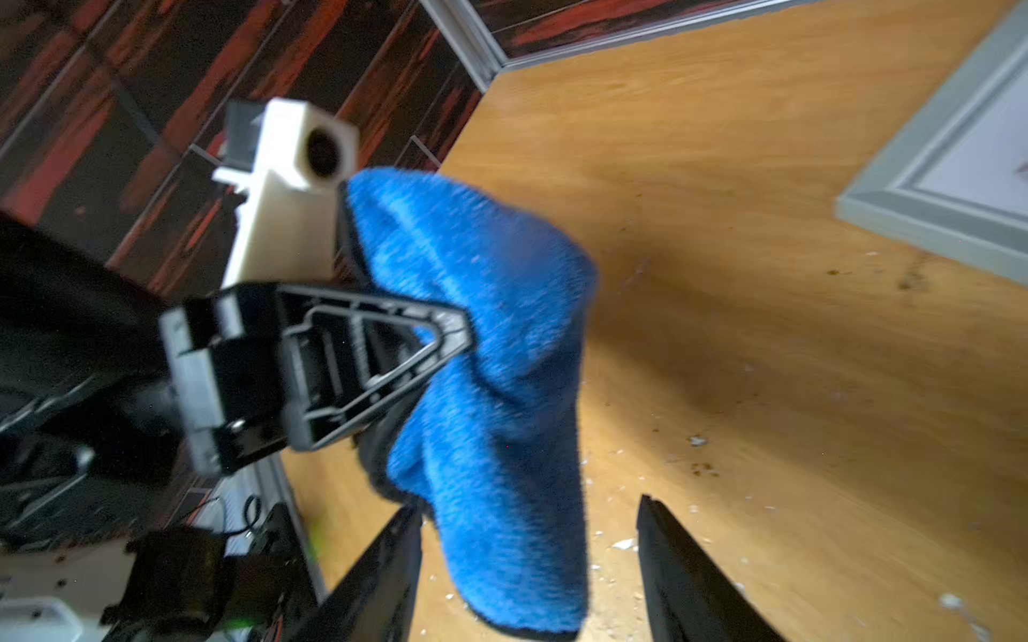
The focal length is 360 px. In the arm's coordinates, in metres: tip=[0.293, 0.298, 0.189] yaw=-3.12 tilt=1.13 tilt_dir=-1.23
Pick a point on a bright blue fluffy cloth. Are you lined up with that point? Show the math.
Bright blue fluffy cloth: at (483, 453)
Going straight down, the gripper lands at: (579, 536)
Gap right in the picture: about -0.014 m
Gap up in the picture: about 0.020 m
Picture right, in the arm's axes = (cos(yaw), sin(yaw)) = (cos(-3.12), sin(-3.12)) = (-1.000, -0.022)
Picture up, in the arm's axes = (-sin(yaw), cos(yaw)) = (0.022, -1.000)
Move = gap right * picture right + gap up * picture up = -0.014 * (-1.000, -0.022) + 0.020 * (0.022, -1.000) = (0.014, -0.020) m
New position = tip + move = (0.293, 0.298) + (0.014, -0.020) = (0.307, 0.278) m
Length of the move = sqrt(0.014^2 + (-0.020)^2) = 0.024 m
Lined up (within 0.02 m)? 0.024 >= 0.02, so no
